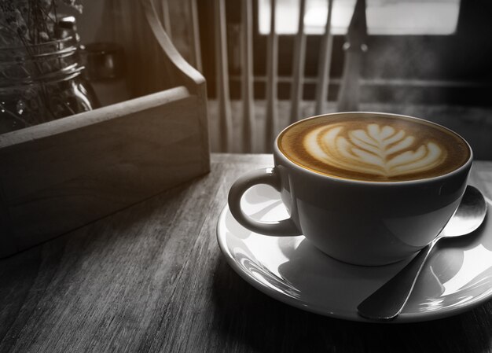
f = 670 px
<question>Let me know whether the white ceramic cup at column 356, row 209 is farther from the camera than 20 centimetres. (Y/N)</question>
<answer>Y</answer>
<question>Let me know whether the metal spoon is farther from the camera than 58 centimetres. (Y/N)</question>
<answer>N</answer>
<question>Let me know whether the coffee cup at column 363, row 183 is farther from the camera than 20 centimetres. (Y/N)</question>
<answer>Y</answer>
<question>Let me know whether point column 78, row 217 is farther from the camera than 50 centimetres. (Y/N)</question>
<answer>N</answer>
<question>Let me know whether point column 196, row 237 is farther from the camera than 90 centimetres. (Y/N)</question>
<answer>N</answer>
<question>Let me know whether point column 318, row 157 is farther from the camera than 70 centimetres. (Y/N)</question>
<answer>N</answer>
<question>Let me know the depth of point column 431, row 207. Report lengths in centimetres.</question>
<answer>31.9 centimetres</answer>
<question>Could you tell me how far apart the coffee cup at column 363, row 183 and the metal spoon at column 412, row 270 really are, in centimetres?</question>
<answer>5.8 centimetres</answer>
